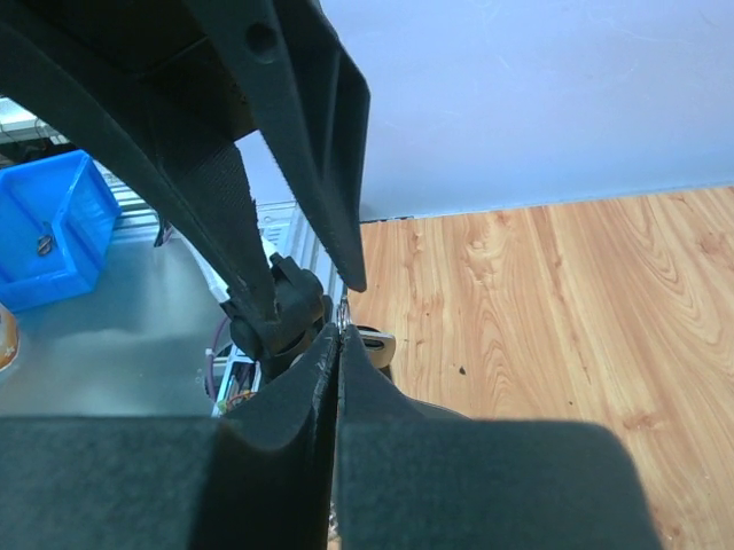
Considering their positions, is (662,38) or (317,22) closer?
(317,22)

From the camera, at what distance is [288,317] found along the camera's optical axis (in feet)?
1.43

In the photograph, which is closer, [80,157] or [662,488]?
[662,488]

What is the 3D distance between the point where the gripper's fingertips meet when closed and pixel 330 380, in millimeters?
48

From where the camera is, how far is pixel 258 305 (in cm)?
16.7

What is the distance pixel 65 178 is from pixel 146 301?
28.2 cm

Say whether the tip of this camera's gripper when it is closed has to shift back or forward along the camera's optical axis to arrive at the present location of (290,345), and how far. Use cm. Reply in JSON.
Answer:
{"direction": "forward", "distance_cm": 30.5}

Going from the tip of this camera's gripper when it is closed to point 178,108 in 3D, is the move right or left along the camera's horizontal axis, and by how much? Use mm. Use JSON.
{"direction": "left", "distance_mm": 54}

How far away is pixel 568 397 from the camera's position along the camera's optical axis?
47.2 cm

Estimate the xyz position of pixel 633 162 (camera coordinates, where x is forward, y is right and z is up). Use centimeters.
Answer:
(68.7, 37.2, 15.7)

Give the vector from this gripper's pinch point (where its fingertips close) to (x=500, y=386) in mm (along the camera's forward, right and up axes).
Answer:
(343, 141, -92)

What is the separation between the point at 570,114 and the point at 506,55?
0.12 meters

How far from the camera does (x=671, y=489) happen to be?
0.40 metres

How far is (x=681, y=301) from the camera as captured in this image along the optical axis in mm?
525

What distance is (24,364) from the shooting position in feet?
2.04

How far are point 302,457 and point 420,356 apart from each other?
479 millimetres

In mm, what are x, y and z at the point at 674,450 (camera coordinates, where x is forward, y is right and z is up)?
(422, 263, -150)

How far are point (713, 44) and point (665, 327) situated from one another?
0.35 metres

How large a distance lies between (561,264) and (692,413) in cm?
21.1

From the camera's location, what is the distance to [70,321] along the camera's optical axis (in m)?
0.66

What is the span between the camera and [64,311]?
26.83 inches

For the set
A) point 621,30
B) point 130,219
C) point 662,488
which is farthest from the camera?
point 130,219

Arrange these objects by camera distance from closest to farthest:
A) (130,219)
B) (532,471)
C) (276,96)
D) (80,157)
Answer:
(532,471), (276,96), (80,157), (130,219)

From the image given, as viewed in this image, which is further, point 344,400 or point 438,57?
point 438,57

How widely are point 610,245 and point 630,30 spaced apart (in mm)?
251

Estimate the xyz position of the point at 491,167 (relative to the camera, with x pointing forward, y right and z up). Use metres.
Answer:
(0.704, 0.178, 0.153)

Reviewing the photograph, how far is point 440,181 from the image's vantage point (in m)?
0.72
